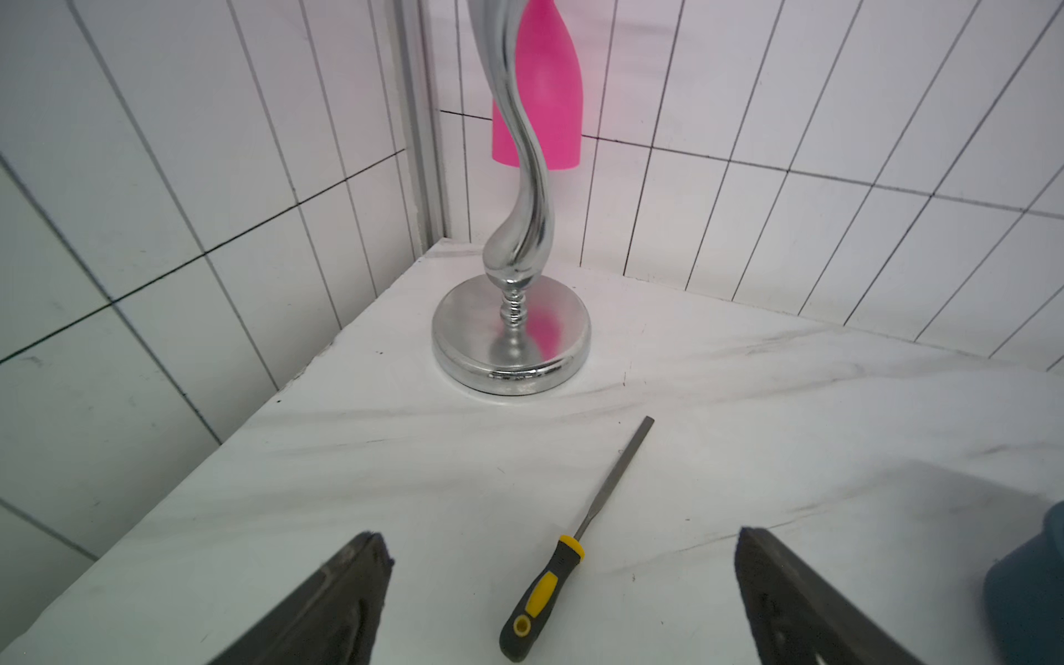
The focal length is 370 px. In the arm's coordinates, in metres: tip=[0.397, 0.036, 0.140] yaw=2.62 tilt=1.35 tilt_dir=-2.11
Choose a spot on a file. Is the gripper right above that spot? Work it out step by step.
File: at (570, 546)
Going straight down, the gripper lands: below the image
Offset right in the image: about 0.031 m
Offset up in the image: about 0.062 m
Image right, in the arm's axes = (cos(yaw), sin(yaw)) = (cos(2.62), sin(2.62)) = (-0.867, 0.498)
Image up, in the arm's axes = (-sin(yaw), cos(yaw)) = (-0.498, -0.867)
Move = offset right * image right + offset up * image up = 0.031 * (-0.867, 0.498) + 0.062 * (-0.498, -0.867) = (-0.058, -0.038) m
Goal = tip + move = (0.397, 0.036) + (-0.058, -0.038) = (0.339, -0.002) m
Distance to move = sqrt((-0.058)^2 + (-0.038)^2) = 0.069 m
Lined up (within 0.02 m)? 0.069 >= 0.02, so no
